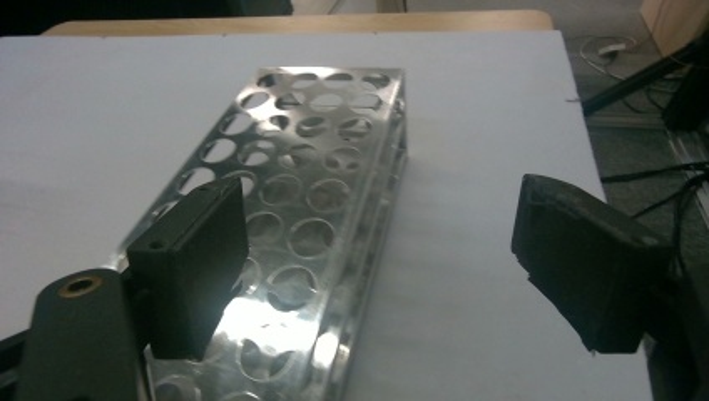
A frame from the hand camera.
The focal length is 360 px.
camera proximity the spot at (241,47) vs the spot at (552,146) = the spot at (552,146)
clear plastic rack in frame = N
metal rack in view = Y
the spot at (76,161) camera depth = 13.1 in
